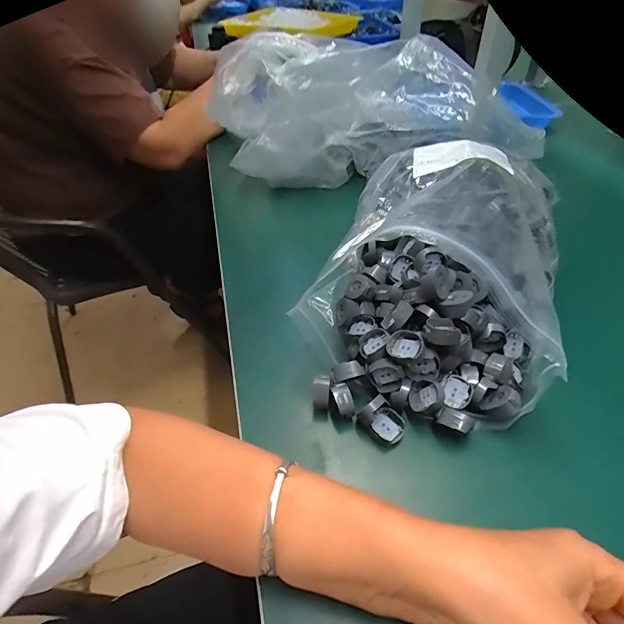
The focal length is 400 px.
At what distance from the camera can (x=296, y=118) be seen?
55.8 cm

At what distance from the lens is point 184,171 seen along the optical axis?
32.95 inches

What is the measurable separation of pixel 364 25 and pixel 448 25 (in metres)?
0.269

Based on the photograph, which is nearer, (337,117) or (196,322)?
(337,117)

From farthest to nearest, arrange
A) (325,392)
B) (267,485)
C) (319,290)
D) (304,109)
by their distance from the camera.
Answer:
(304,109) > (319,290) > (325,392) > (267,485)

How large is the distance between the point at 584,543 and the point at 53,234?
1005 millimetres

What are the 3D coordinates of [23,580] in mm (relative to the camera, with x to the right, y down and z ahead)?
(-144, 134, 197)

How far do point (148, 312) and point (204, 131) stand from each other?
0.849m

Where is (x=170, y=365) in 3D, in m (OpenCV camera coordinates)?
(-0.534, 0.201, 1.495)

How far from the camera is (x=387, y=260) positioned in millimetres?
392

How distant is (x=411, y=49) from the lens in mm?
517

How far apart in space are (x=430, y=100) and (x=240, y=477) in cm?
50.6

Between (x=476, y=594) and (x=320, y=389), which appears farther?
(x=320, y=389)

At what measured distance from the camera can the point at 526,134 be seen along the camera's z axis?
0.535 meters

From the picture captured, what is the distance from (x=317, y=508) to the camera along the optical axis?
222mm

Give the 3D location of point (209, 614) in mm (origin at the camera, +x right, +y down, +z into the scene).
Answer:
(-119, 351, 459)

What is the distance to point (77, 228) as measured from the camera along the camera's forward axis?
859 mm

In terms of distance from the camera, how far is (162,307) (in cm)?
141.9

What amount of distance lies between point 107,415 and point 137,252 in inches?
34.54

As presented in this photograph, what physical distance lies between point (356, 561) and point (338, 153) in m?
0.570

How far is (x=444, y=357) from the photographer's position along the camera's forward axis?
32.8 cm

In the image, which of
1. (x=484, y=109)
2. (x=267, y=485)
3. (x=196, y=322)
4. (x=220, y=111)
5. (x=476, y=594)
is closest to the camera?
(x=476, y=594)

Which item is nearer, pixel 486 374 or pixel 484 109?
pixel 486 374
